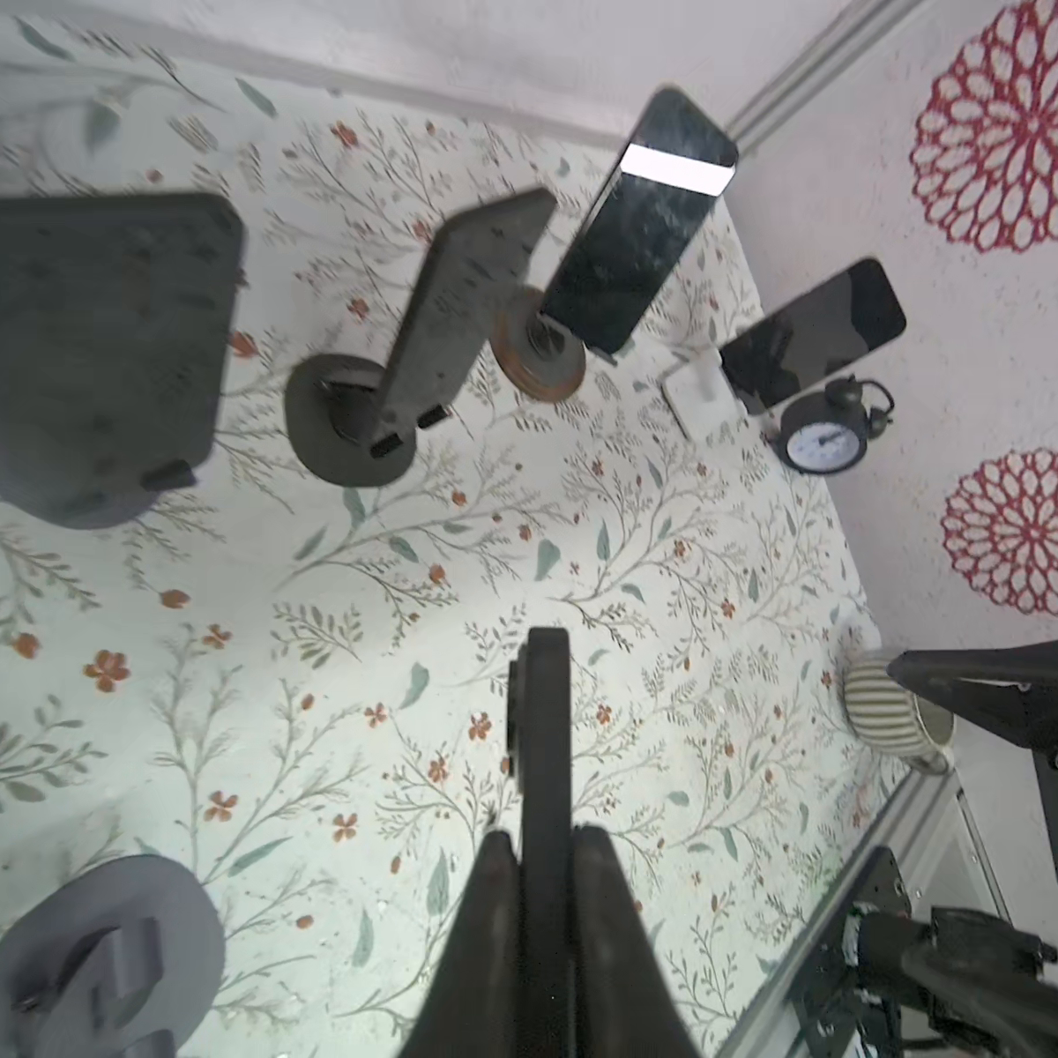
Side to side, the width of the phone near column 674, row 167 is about 69 mm.
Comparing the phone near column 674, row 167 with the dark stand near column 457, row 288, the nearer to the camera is the dark stand.
